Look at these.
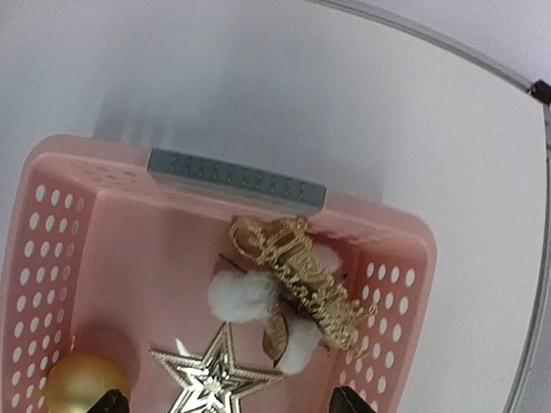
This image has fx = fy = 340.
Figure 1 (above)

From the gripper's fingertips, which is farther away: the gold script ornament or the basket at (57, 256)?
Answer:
the basket
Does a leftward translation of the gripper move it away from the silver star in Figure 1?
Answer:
nope
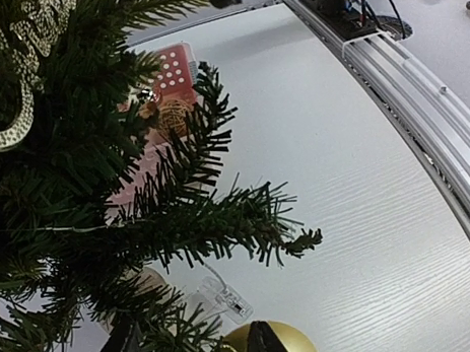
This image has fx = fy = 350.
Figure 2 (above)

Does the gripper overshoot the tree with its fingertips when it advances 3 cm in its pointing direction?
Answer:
yep
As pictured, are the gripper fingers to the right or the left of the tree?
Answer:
right
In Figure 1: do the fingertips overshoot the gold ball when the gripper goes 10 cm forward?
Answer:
yep
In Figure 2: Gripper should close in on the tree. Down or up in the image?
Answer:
up
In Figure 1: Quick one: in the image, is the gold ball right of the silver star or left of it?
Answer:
left
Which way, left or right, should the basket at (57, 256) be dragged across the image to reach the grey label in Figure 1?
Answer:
right
